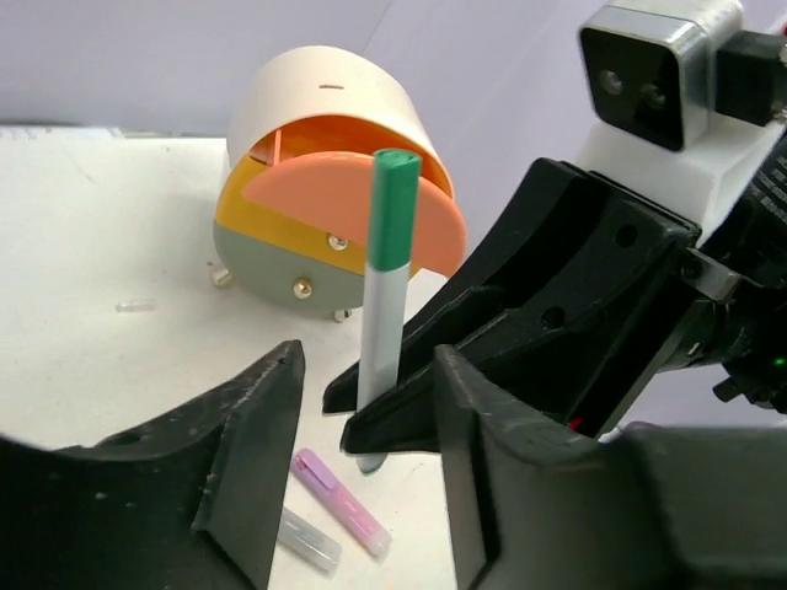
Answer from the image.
Given the slim purple pen @ (308, 467) and the teal marker @ (397, 166), return the one farther from the camera.
the slim purple pen
